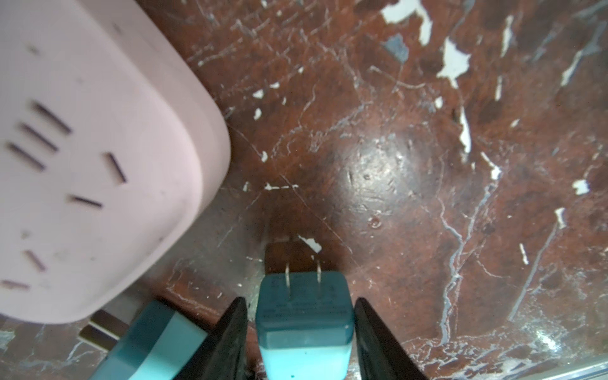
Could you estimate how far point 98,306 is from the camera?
0.072 meters

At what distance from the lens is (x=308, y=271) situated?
0.107 metres

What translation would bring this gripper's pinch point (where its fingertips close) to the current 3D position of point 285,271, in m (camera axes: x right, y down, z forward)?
(-0.008, -0.012, 0.013)

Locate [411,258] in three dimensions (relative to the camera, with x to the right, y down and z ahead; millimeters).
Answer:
(54, 32, 106)

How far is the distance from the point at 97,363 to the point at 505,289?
24.8cm

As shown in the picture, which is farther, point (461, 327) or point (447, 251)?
point (461, 327)

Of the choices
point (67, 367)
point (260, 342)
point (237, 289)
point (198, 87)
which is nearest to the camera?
point (198, 87)

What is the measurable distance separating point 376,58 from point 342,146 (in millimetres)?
29

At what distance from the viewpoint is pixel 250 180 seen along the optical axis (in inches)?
3.39

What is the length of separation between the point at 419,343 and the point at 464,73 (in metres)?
0.144

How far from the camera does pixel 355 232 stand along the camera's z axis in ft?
0.322

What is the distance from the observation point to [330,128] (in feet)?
0.257

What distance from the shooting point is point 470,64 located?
0.071 m

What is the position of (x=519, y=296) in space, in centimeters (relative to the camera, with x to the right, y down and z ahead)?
(12.2, 5.6, 12.0)

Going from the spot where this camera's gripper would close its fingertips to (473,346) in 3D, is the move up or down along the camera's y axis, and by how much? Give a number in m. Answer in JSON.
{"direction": "down", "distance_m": 0.045}

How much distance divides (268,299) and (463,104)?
0.103 meters

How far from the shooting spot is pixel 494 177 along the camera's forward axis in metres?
0.088

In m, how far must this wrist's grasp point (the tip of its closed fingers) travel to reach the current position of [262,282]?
0.021

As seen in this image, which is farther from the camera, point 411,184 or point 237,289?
point 237,289

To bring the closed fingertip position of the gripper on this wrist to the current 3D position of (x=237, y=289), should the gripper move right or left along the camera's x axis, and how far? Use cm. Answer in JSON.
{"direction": "left", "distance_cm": 3.3}

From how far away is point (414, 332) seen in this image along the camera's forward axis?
13.1cm

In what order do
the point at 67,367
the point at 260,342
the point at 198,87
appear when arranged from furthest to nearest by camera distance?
1. the point at 67,367
2. the point at 260,342
3. the point at 198,87

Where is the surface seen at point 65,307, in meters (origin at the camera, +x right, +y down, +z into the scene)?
(-0.079, 0.036, 0.071)

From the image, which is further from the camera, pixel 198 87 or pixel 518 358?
pixel 518 358

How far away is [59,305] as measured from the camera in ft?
0.229

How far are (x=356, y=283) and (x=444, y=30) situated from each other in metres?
0.104

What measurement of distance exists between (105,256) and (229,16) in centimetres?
7.5
